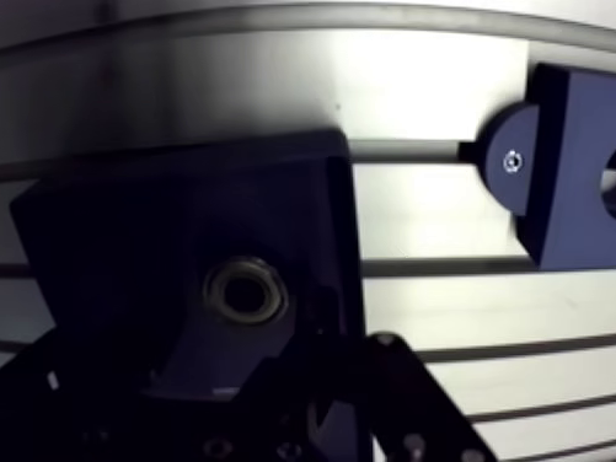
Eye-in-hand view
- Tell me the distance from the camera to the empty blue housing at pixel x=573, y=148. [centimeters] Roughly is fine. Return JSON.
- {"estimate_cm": 14}
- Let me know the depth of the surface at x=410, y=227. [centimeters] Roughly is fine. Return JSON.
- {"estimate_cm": 18}
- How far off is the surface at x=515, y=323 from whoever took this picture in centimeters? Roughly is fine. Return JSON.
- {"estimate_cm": 20}
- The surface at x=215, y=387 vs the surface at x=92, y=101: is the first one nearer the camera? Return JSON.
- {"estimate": false}
